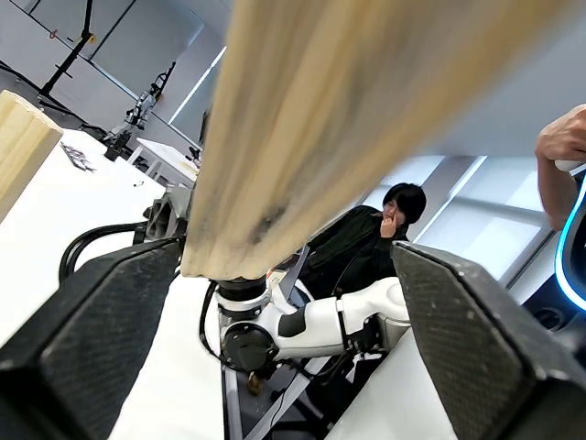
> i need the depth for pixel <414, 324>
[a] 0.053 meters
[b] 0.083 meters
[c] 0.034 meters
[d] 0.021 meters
b
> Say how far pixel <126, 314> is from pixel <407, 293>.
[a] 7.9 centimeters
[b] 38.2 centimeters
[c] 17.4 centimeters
a
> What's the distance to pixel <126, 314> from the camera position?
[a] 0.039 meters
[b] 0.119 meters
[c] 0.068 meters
c
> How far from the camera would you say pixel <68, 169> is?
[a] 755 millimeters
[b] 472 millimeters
a
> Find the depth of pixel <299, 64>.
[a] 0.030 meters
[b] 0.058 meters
b
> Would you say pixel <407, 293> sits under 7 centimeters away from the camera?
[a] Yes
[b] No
b
